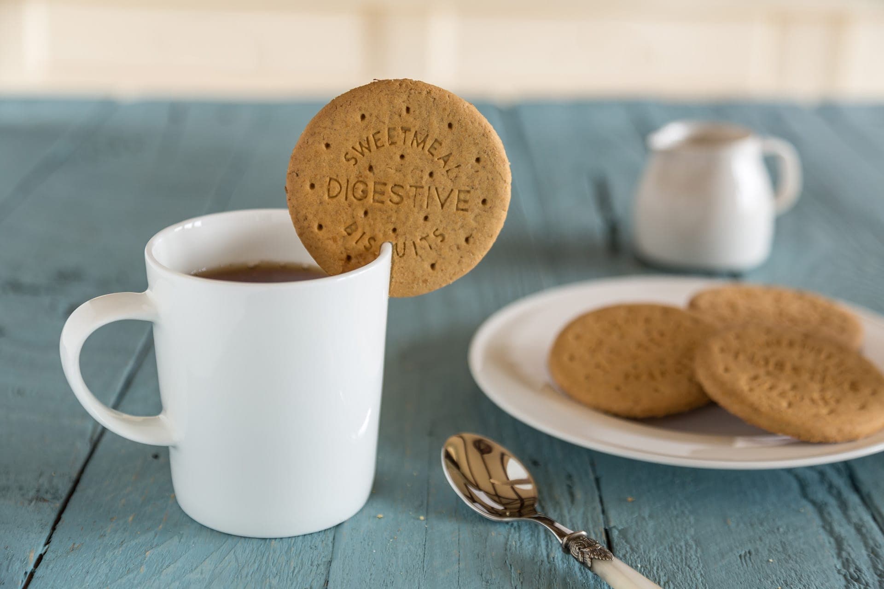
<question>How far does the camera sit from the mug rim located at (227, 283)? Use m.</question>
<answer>Around 0.366 meters.</answer>
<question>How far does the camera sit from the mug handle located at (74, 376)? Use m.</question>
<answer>Around 0.384 meters.</answer>
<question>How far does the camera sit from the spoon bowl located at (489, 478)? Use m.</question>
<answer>Around 0.425 meters.</answer>
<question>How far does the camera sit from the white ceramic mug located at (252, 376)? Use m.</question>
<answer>Around 0.378 meters.</answer>
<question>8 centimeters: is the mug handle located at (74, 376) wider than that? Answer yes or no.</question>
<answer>No.</answer>
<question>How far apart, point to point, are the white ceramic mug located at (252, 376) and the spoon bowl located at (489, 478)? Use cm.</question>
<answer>Around 9.5 centimeters.</answer>
